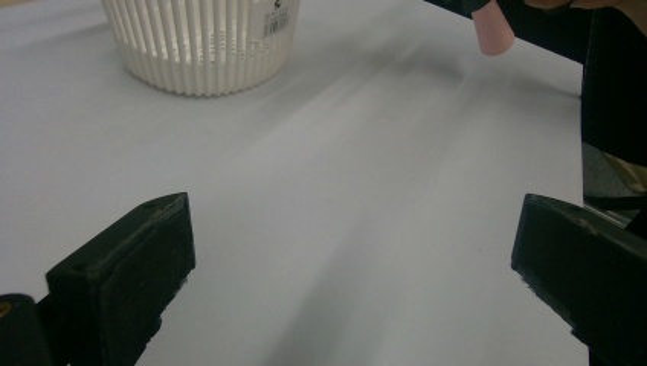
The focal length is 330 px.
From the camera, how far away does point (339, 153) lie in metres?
0.253

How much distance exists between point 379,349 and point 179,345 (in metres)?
0.095

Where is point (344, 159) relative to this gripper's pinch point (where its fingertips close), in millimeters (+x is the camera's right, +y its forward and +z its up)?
(6, 136, 25)

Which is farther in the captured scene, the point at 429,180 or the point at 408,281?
the point at 429,180

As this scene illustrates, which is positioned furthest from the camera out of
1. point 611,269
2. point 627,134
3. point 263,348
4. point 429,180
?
point 627,134

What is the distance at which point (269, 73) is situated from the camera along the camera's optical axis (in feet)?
0.937

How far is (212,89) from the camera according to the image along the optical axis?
0.255m

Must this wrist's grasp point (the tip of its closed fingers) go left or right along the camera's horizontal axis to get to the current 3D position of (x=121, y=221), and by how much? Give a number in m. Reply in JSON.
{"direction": "left", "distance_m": 0.054}

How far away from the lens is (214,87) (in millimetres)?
255

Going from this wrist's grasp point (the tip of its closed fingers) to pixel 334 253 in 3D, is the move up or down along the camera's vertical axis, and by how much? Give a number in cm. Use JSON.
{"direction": "down", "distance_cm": 3.4}

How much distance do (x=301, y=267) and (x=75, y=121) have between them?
0.600 feet

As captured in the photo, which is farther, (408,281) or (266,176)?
(266,176)

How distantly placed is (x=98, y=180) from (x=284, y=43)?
0.577 feet

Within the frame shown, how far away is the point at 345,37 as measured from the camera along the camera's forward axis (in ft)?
1.268

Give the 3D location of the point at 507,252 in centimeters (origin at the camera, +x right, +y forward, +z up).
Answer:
(12.4, 22.2, -4.7)

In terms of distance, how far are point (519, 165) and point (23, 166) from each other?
0.361 m

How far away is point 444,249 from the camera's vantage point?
21.3 centimetres

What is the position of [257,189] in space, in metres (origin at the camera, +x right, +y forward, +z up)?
(-0.043, 0.215, -0.004)

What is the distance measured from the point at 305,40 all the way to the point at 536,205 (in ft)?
1.091

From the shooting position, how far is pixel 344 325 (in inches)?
6.66

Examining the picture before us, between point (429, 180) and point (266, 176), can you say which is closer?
point (266, 176)

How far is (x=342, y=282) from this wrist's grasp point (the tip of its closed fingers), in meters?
0.086

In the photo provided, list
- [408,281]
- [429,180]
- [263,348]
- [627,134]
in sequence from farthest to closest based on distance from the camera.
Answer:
[627,134]
[429,180]
[408,281]
[263,348]

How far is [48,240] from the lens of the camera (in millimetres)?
168

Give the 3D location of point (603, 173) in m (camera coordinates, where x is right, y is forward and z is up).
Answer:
(1.306, 1.533, 0.048)

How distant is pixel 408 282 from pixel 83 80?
0.902ft

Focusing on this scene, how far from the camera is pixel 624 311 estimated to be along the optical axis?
0.062 metres
